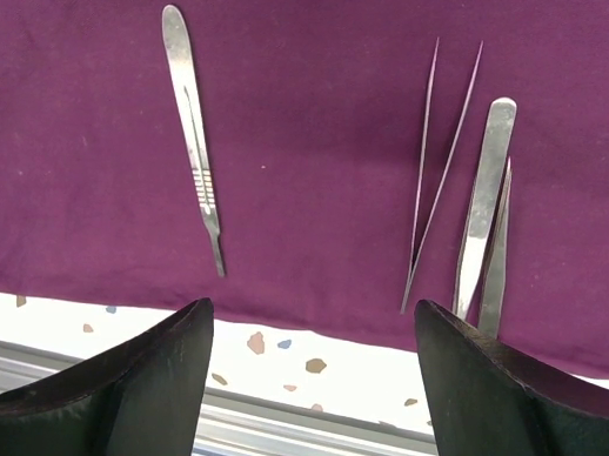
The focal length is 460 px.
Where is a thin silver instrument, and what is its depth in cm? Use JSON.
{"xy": [173, 24], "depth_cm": 18.9}
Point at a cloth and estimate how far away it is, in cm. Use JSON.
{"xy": [61, 176], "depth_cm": 24.7}
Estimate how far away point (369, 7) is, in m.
0.170
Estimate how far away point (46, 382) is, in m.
0.082
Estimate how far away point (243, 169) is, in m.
0.220
